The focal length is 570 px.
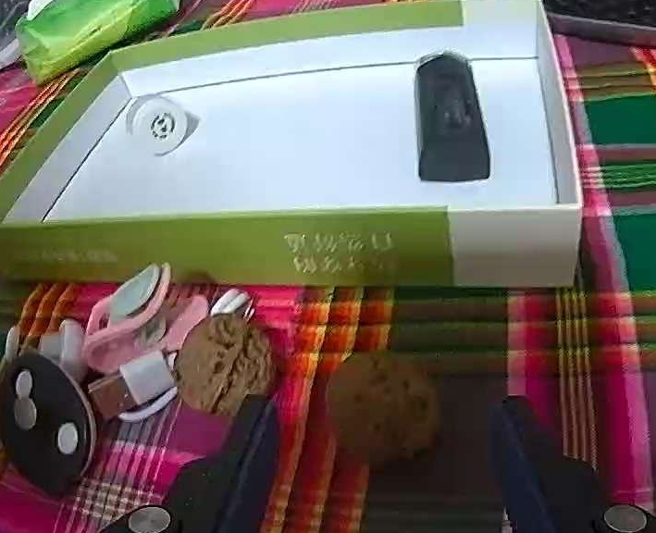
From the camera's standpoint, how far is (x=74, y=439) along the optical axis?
15.7cm

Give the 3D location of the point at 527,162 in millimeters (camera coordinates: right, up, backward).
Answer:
(76, 40, -206)

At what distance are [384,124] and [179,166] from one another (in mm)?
98

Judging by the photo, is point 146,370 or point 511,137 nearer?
point 146,370

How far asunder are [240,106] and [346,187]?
0.313ft

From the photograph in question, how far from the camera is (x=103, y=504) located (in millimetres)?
155

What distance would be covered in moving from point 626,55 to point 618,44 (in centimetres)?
1.2

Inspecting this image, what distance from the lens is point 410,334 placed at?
17.1 centimetres

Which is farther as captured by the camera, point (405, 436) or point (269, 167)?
point (269, 167)

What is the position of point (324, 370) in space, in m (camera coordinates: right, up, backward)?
(-0.001, -0.031, -0.169)

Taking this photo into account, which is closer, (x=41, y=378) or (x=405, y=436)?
(x=405, y=436)

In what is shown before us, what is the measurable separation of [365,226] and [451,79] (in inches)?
3.62

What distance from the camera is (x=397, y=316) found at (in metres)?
0.177

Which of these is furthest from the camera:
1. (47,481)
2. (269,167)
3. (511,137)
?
(269,167)

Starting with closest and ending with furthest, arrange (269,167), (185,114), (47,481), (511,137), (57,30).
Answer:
(47,481) < (511,137) < (269,167) < (185,114) < (57,30)

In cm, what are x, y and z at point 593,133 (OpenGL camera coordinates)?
(10.9, 5.6, -21.3)

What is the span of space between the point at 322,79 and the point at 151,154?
95 mm

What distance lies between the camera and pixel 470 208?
15.1 cm

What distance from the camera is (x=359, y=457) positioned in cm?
13.7

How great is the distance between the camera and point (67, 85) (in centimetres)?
38.3

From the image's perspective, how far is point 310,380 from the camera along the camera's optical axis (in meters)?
0.169

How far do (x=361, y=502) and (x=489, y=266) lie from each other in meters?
0.078

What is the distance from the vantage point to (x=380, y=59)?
274 millimetres
